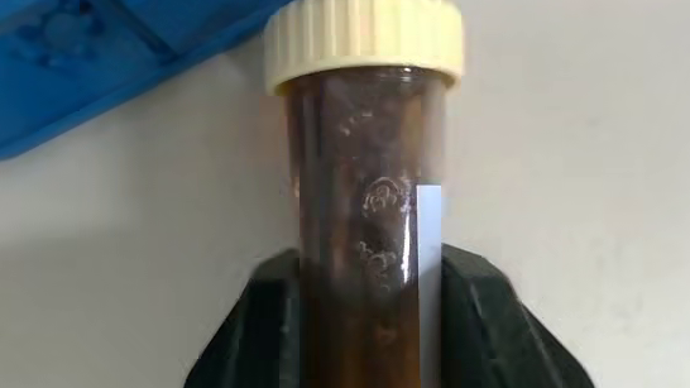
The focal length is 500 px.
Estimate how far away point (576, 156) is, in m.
0.109
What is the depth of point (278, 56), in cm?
8.0
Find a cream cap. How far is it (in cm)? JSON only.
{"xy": [354, 27], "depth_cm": 7.3}
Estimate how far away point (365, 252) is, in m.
0.076
